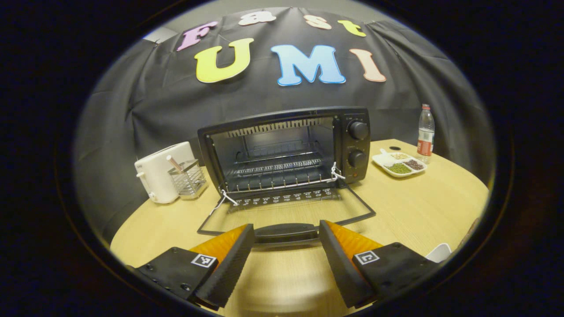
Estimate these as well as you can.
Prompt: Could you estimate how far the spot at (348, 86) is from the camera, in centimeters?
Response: 59.5 cm

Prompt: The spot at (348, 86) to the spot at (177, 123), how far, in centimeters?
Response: 94.2 cm

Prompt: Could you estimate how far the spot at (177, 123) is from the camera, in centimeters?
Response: 58.1 cm

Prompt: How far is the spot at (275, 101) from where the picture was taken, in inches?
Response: 24.3 in

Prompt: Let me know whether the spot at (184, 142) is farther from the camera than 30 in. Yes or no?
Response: no

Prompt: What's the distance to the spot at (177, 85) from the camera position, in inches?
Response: 19.9 in

